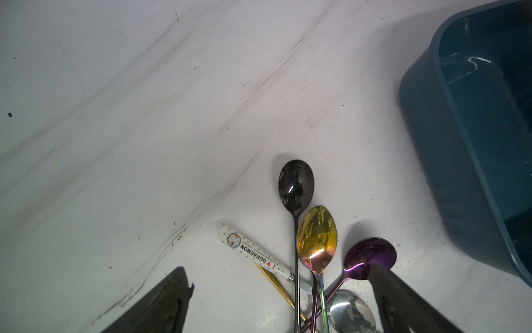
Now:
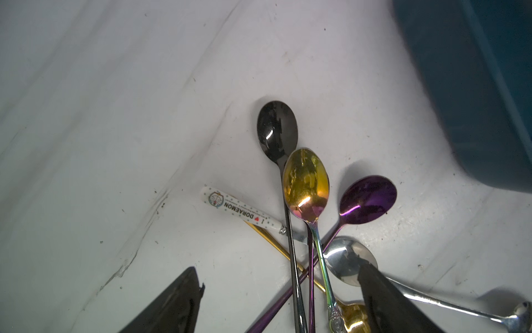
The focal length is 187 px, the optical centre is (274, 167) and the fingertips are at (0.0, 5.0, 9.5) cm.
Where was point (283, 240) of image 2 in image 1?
[289, 287]
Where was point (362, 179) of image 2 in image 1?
[367, 239]
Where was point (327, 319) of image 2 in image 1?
out of view
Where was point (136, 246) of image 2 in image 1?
[144, 276]
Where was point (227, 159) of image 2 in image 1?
[247, 203]
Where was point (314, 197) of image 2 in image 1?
[324, 252]
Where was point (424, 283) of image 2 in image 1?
out of view
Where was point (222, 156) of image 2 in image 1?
[243, 199]
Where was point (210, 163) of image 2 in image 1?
[231, 204]
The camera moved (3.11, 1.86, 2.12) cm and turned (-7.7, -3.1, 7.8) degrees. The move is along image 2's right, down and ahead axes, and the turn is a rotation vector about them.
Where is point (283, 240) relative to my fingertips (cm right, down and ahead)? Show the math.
In image 1: (289, 287)
Lens distortion: small
With the camera's turn undone = (289, 287) rotated by (7.7, 3.1, -7.8) degrees = (311, 251)
Shift in x = 311 - 283 = 28 px
Pixels from centre = 311 - 274 = 37 px
Depth = (focal length · move right - pixels from centre · move ahead) / shift = (187 · 3.11 - 37 · 2.12) / 28 = (581.57 - 78.44) / 28 = 503.13 / 28 = 18.0 cm
Right of the camera ≈ 0.9 cm
Down from the camera ≈ 6.6 cm
Offset = (right, down, depth) - fingertips = (0.9, 6.6, 18.0) - (0.0, 5.0, 9.5) = (0.9, 1.6, 8.5) cm
Between the fingers? no
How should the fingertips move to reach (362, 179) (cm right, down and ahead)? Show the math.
In image 1: (367, 239)
Lens distortion: small
With the camera's turn undone = (367, 239) rotated by (7.7, 3.1, -7.8) degrees = (383, 200)
Shift in x = 383 - 362 = 21 px
Pixels from centre = 383 - 274 = 109 px
Depth = (focal length · move right - pixels from centre · move ahead) / shift = (187 · 3.11 - 109 · 2.12) / 21 = (581.57 - 231.08) / 21 = 350.49 / 21 = 16.7 cm
Right of the camera = (x - centre x) · depth / focal length = (362 - 274) · 16.7 / 187 = 7.9 cm
Down from the camera = (y - centre y) · depth / focal length = (179 - 167) · 16.7 / 187 = 1.1 cm
Offset = (right, down, depth) - fingertips = (7.9, 1.1, 16.7) - (0.0, 5.0, 9.5) = (7.9, -3.9, 7.2) cm
Between the fingers? no
